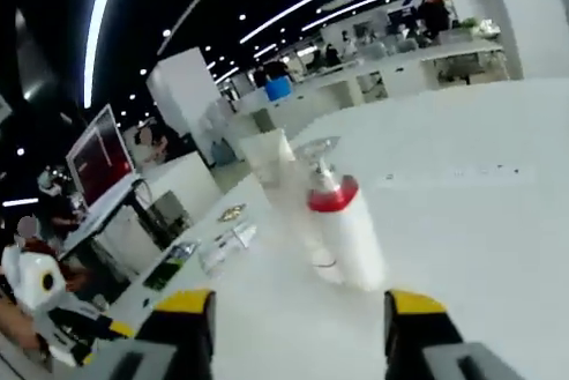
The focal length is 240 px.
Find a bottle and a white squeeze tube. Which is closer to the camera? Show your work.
Bottle: pixel (336, 202), depth ≈ 18.2 cm
White squeeze tube: pixel (279, 174), depth ≈ 20.8 cm
Depths: 18.2 < 20.8
Closer to the camera: bottle
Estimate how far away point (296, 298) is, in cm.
26.9
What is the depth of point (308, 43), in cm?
471.0
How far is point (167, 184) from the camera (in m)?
1.839
